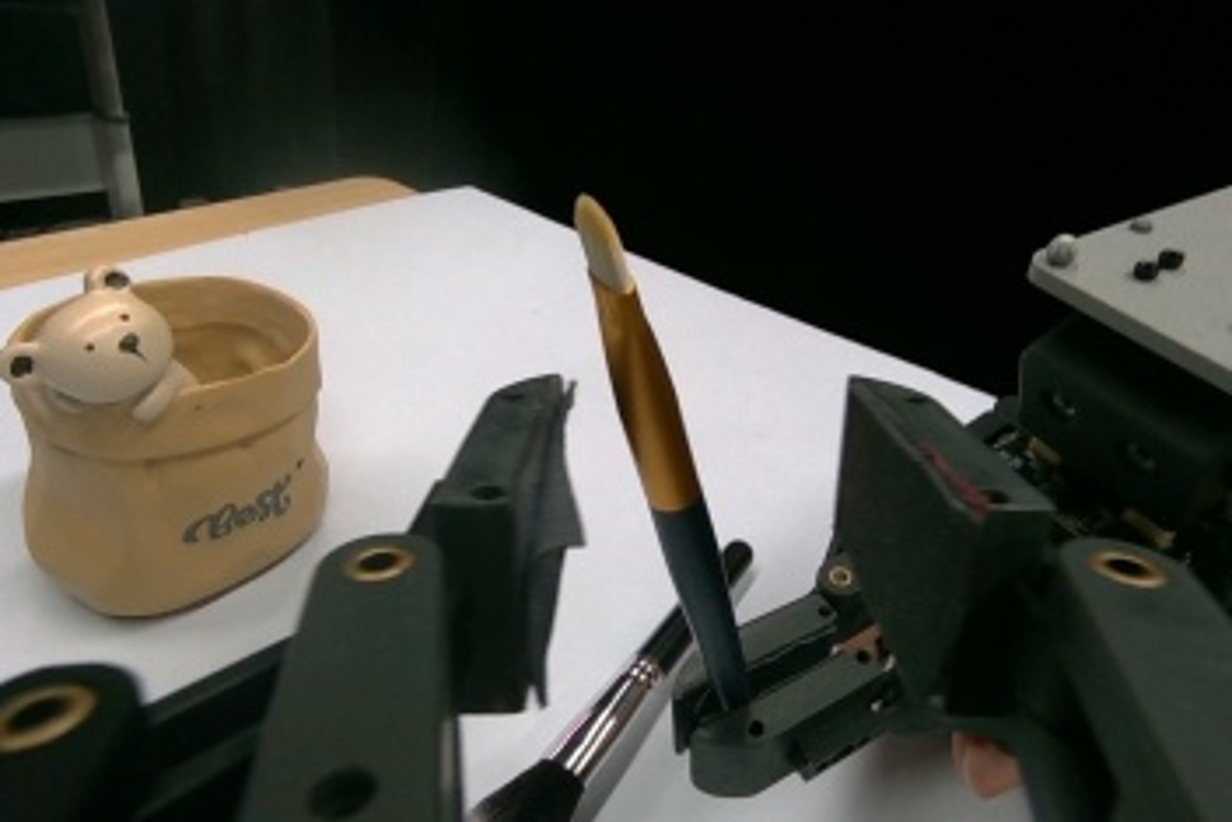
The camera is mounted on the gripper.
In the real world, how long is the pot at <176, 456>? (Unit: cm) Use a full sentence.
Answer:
The maximum extent of the pot at <176, 456> is roughly 10.2 centimetres.
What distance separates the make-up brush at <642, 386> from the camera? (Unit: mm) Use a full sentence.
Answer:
In this image, the depth of the make-up brush at <642, 386> is roughly 89 millimetres.
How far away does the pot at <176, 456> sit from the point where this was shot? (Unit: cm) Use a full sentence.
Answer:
The pot at <176, 456> lies at roughly 20.0 centimetres from the camera.
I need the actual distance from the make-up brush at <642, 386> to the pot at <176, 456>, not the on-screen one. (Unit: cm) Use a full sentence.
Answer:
Going straight from the make-up brush at <642, 386> to the pot at <176, 456> covers 16.6 centimetres.
